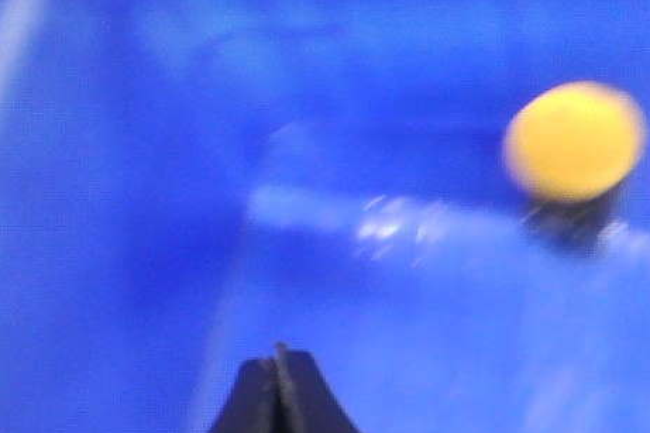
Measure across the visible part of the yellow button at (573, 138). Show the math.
Real span ≈ 3.9 cm
Edge pixels: (543, 93), (607, 189)
Span in pixels = √((607 - 543)² + (189 - 93)²) = 115 px
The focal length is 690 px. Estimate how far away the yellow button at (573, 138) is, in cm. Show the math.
Distance = focal length · real span / span in pixels = 690 · 3.9 / 115 = 23.4 cm
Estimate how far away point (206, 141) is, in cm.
32.1
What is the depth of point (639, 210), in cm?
29.0
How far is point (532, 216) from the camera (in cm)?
30.0
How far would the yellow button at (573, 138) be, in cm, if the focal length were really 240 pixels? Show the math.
Distance = focal length · real span / span in pixels = 240 · 3.9 / 115 = 8.1 cm
